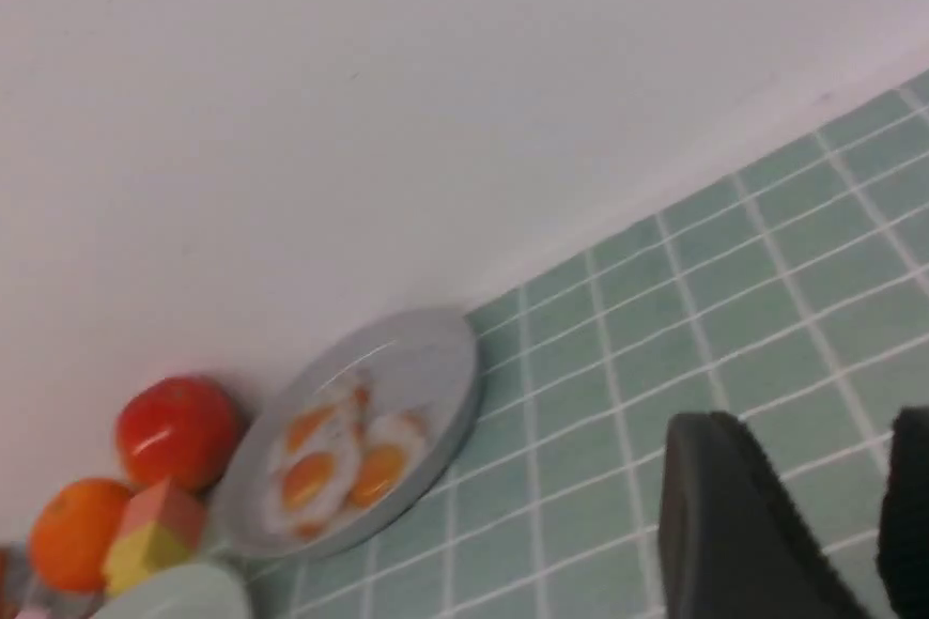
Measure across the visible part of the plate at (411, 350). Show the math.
Real size ≈ 18.3 cm
Opposite edges: (237, 551), (470, 331)
Size in pixels = √((470 - 237)² + (551 - 331)²) = 320 px
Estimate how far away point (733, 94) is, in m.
0.56
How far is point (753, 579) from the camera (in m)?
0.08
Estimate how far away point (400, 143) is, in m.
0.58
